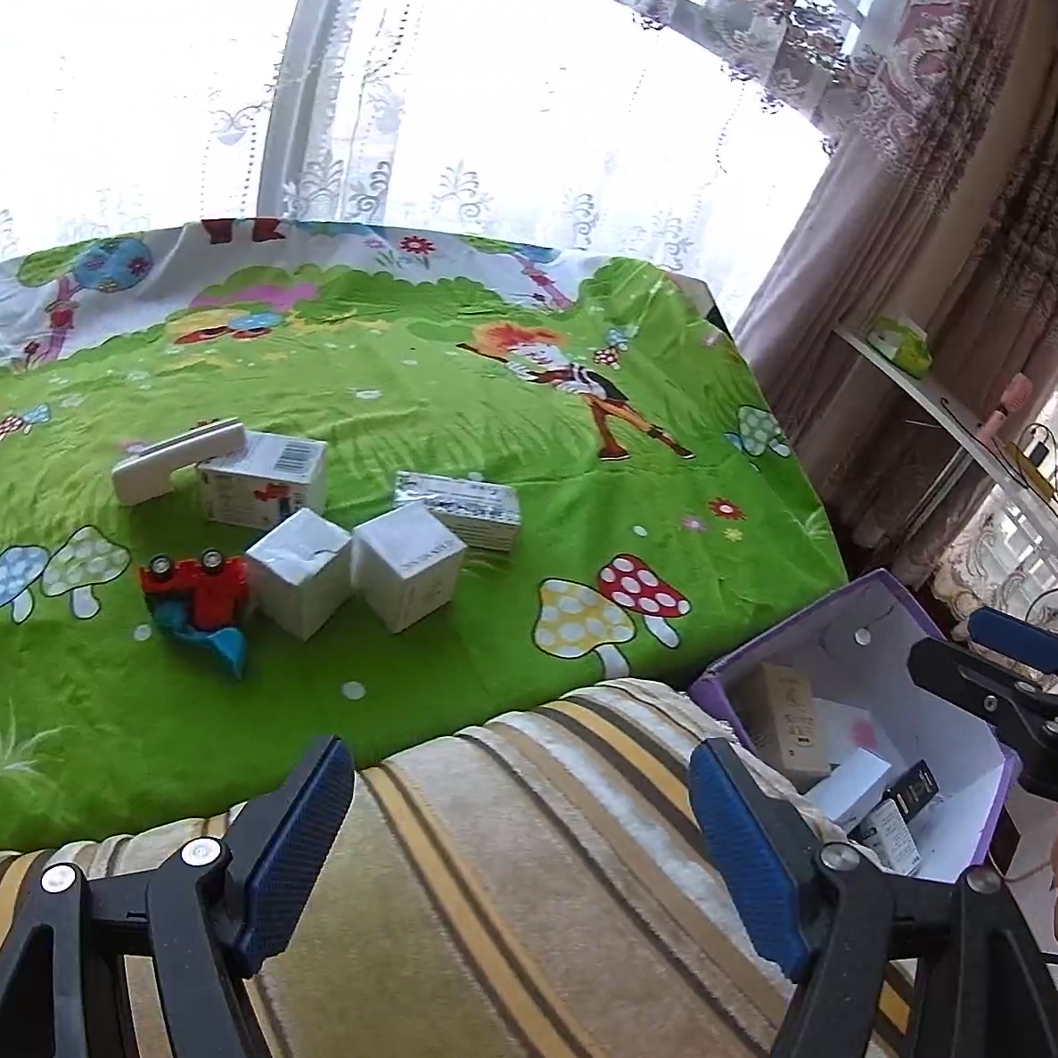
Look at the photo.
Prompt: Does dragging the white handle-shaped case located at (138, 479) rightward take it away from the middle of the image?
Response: no

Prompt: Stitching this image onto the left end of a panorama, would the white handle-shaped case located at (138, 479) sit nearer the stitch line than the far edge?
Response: no

